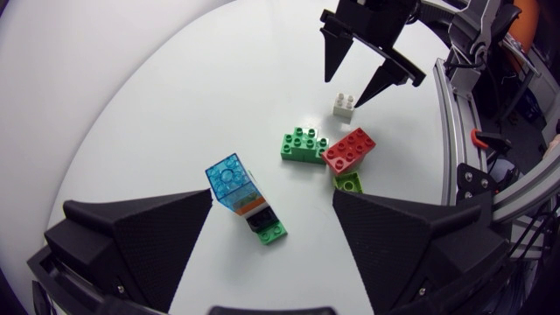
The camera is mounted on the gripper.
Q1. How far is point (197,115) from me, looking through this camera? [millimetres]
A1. roughly 361 mm

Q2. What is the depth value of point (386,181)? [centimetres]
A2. roughly 23.4 cm

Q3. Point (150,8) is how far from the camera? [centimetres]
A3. roughly 50.9 cm

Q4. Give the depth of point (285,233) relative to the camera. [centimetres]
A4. roughly 21.7 cm

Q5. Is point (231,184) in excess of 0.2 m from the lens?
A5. no

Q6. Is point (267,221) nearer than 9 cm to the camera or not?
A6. no

